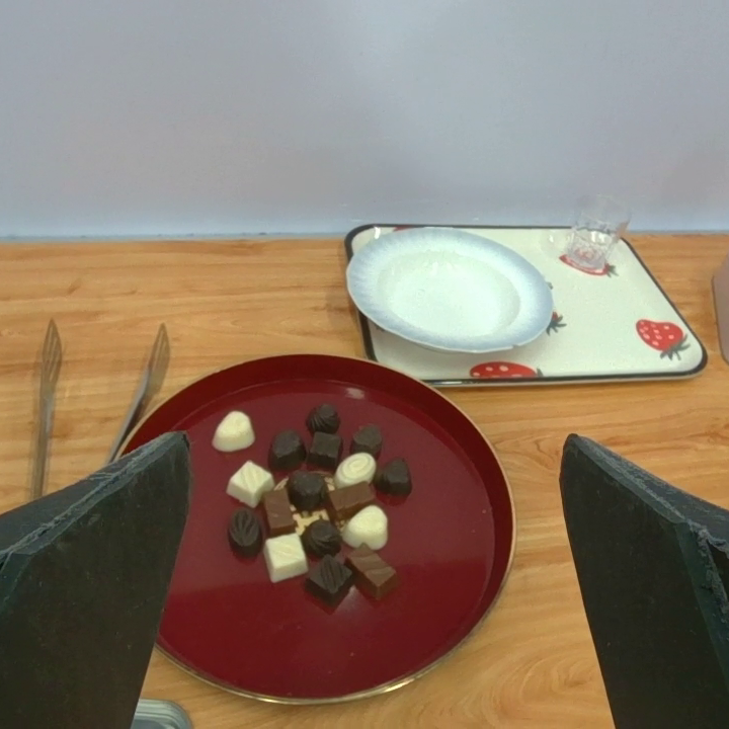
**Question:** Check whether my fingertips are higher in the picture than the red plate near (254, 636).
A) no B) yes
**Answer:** B

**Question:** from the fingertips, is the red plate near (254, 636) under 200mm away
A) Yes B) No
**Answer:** B

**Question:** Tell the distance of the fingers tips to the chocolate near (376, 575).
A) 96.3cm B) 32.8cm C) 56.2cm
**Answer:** B

